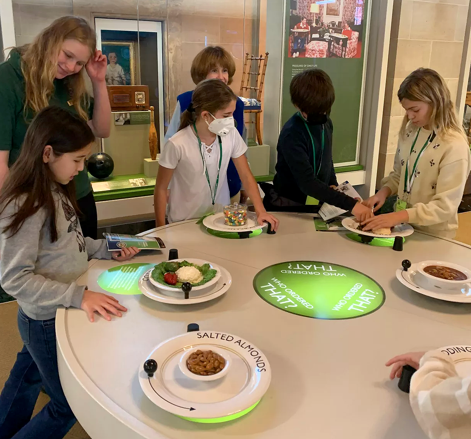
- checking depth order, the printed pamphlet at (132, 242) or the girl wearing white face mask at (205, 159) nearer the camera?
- Of the printed pamphlet at (132, 242) and the girl wearing white face mask at (205, 159), nearest the camera position is the printed pamphlet.
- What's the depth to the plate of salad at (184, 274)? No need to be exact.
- Looking through the camera, the plate of salad at (184, 274) is about 7 feet away.
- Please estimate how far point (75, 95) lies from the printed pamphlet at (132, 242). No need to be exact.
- The estimated distance from the printed pamphlet at (132, 242) to point (75, 95) is 2 feet.
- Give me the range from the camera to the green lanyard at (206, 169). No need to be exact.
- The image puts the green lanyard at (206, 169) at a depth of 10 feet.
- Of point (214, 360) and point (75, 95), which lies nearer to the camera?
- In the depth comparison of point (214, 360) and point (75, 95), the closer one is point (214, 360).
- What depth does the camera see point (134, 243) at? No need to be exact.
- Seen from the camera, point (134, 243) lies at a depth of 8 feet.
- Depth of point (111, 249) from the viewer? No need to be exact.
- Measured from the camera, point (111, 249) is 8 feet away.
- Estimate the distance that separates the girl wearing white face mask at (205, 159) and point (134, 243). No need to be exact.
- Between the girl wearing white face mask at (205, 159) and point (134, 243), the distance is 2 feet.
